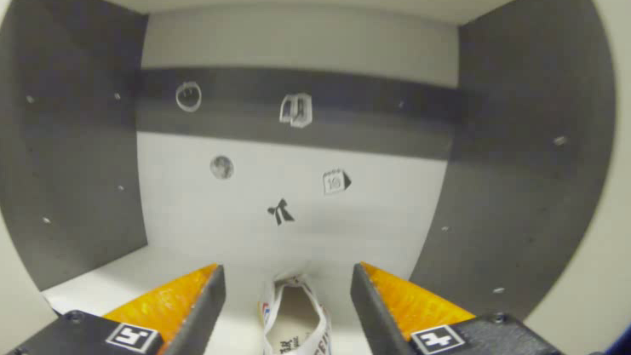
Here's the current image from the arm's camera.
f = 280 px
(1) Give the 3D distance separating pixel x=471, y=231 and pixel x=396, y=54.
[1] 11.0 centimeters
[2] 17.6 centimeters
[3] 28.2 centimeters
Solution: [3] 28.2 centimeters
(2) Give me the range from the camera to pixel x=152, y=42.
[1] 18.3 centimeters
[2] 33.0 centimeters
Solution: [2] 33.0 centimeters
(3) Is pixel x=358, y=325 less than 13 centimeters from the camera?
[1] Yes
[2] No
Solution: [2] No
